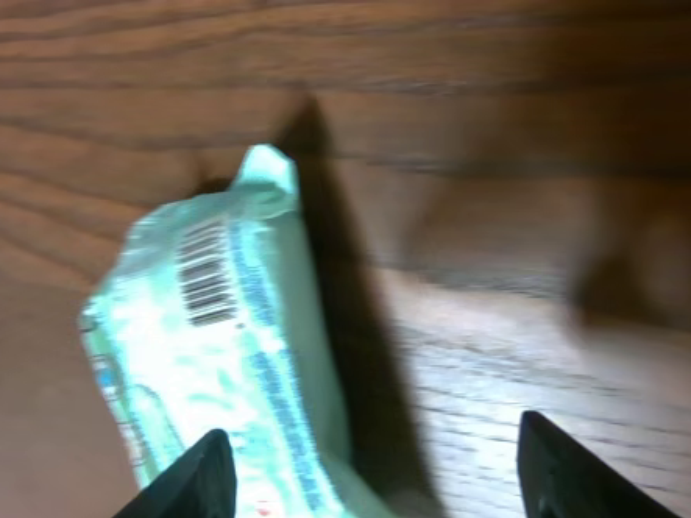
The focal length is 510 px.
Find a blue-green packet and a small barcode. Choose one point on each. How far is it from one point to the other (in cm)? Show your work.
Blue-green packet: at (205, 329), depth ≈ 11.1 cm
Small barcode: at (201, 255), depth ≈ 11.0 cm
Gap across the image ≈ 1.6 cm
Depth gap = 11.1 − 11.0 = 0.1 cm
Total distance = √(gap across the image² + depth gap²) = √(1.6² + 0.1²) = 1.6 cm
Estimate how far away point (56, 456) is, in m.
0.238
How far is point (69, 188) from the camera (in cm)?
16.9
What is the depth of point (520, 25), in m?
0.094
